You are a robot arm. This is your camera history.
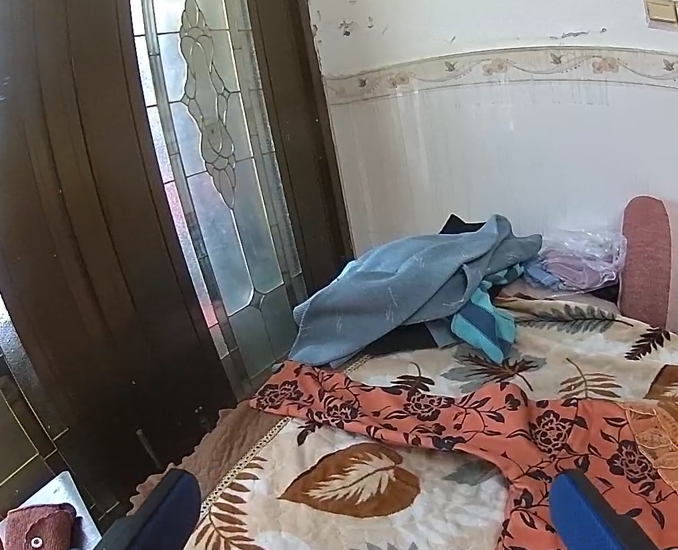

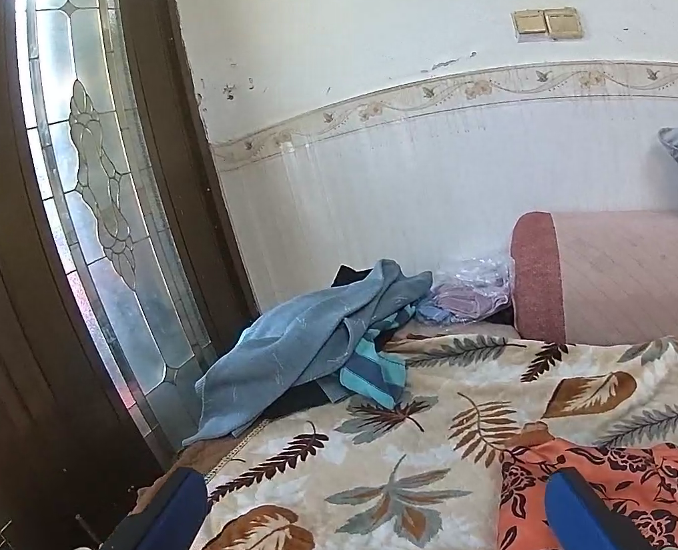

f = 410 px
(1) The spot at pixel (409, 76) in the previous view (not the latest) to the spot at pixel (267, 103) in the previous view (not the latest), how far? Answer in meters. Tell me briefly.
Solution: roughly 0.412 m
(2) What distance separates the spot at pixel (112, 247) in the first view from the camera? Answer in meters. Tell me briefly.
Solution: The camera is 0.752 m from the spot at pixel (112, 247) in the first view.
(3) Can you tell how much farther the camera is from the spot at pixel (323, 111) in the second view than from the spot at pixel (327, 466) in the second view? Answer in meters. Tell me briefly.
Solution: The spot at pixel (323, 111) in the second view sits 0.601 m further back.
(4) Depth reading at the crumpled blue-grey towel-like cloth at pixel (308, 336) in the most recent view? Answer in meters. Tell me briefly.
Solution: It's roughly 0.683 m from the lens.
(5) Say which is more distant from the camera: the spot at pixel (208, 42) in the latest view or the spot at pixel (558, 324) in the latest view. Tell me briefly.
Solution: The spot at pixel (208, 42) in the latest view, I'd say.
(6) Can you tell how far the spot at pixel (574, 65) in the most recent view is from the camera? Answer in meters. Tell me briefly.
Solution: Its depth is about 0.795 m.
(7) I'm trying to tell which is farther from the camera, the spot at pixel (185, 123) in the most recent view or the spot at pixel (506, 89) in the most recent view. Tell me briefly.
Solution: The spot at pixel (185, 123) in the most recent view is the more distant one.
